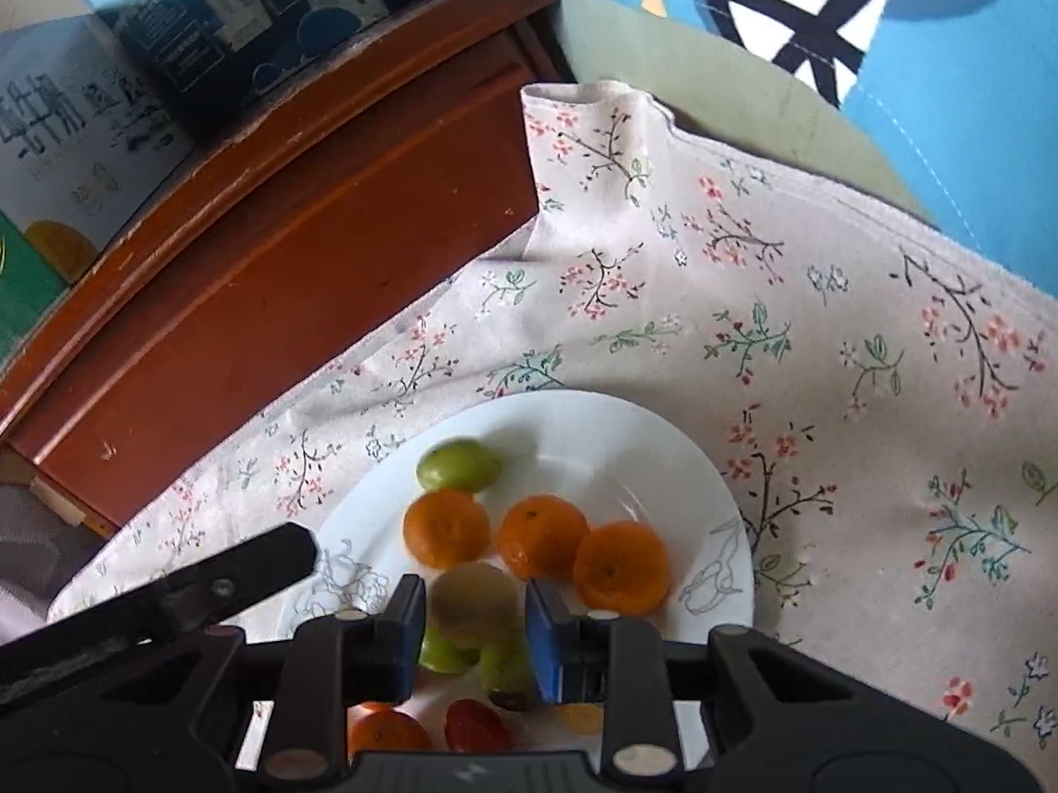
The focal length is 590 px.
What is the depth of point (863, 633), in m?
0.151
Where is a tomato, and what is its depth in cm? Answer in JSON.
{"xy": [475, 728], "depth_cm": 18.1}
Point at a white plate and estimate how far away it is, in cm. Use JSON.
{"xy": [598, 452], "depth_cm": 23.9}
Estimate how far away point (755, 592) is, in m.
0.180
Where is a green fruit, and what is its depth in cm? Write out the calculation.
Pixel: (466, 466)
Endpoints: (418, 465), (501, 465)
Size in pixels = 501 - 418 = 83 px
True size: about 3.6 cm
Distance from the camera = focal length * true size / size in pixels = 590 * 3.6 / 83 = 25.6 cm
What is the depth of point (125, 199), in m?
0.359
